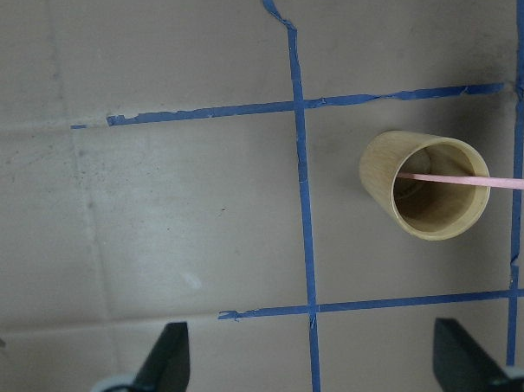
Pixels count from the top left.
(1) If I draw an arrow from the cup to the gripper, does it point left or right? Answer in JSON.
Solution: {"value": "left"}
(2) Which word, left or right, makes 'the cup is not to the ___ of the gripper' true from the camera's view? Answer in JSON.
Solution: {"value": "left"}
